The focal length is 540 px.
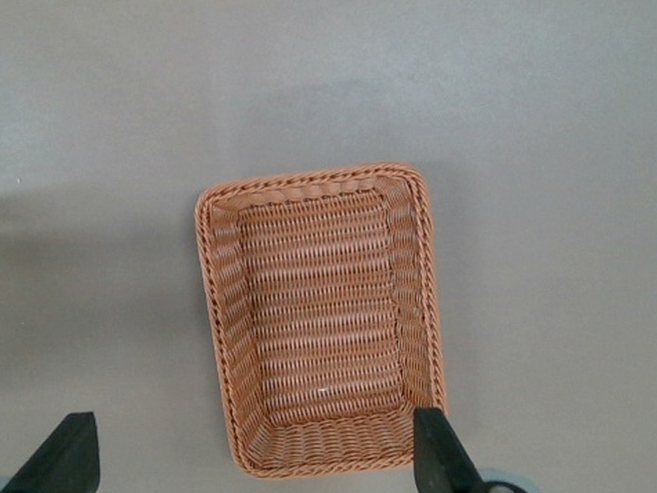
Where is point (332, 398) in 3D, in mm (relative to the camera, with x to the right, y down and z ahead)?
(4, 183, 658)

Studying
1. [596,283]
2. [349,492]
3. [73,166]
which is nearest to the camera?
[73,166]

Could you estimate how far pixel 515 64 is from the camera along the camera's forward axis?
23.20 inches

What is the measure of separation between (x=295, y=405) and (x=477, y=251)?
285 mm

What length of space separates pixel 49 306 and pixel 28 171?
0.541ft

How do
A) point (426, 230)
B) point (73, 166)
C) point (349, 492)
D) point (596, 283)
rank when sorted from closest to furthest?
point (426, 230), point (73, 166), point (596, 283), point (349, 492)

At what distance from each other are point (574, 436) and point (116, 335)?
1.869ft

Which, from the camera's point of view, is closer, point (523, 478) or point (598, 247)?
point (598, 247)

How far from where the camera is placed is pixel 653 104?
0.601m

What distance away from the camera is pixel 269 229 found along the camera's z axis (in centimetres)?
61.5

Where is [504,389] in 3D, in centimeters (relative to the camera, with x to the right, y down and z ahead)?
(21.0, 17.1, 66.3)

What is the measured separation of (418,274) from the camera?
1.906 feet

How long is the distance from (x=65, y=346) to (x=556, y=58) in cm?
66.0

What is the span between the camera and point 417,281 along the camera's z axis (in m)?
0.587

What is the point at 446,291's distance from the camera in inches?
25.12

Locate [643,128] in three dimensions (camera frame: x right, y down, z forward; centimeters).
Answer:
(34.7, -13.1, 60.6)

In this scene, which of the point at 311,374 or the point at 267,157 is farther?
the point at 311,374

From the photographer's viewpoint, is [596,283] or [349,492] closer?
[596,283]

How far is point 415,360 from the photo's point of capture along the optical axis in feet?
2.051

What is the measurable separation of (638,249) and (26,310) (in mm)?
725

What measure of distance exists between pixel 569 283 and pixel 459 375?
16.7cm

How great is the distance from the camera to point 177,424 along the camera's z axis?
26.09 inches

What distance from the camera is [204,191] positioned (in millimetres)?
559
